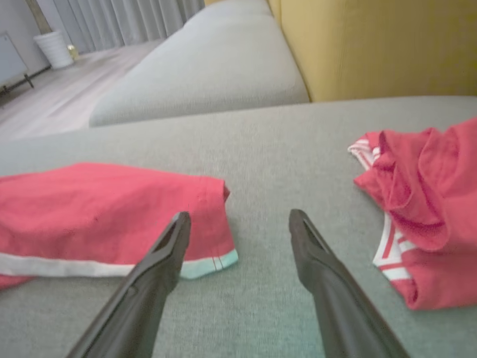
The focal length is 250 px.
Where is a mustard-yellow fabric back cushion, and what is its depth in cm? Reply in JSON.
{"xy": [390, 44], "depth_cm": 40.4}
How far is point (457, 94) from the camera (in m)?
0.454
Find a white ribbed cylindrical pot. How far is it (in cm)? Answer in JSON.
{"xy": [52, 49], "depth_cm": 272.0}
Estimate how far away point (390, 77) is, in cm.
44.0
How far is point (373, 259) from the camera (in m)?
0.172
